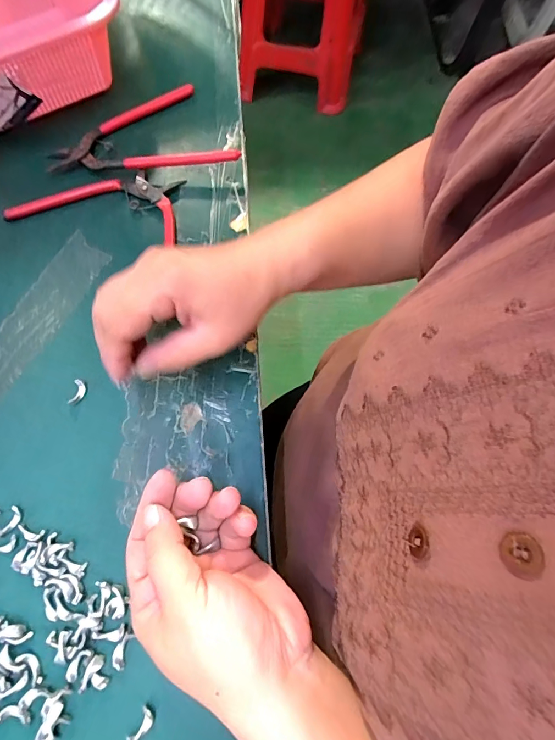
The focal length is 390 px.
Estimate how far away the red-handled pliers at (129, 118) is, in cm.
35.1
